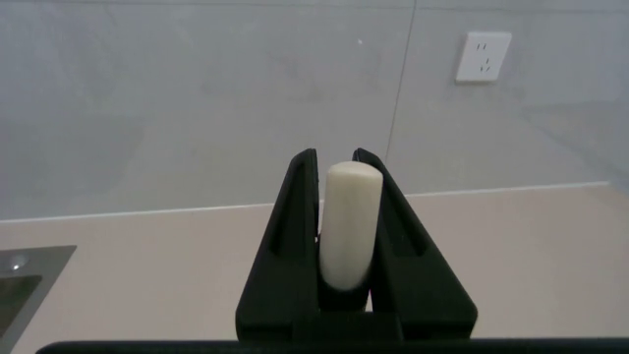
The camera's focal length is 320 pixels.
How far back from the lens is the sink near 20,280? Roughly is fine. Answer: Around 522 mm.
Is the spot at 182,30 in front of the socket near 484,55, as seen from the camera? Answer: Yes.
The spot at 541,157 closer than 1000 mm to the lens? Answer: Yes.
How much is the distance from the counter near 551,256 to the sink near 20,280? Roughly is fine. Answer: Around 931 mm.
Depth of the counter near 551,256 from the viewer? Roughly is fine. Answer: Around 590 mm.
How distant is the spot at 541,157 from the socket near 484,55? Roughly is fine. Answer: Around 313 mm.
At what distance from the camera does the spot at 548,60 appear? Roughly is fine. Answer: Around 584 mm.
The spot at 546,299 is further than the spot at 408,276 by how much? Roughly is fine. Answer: Around 443 mm.
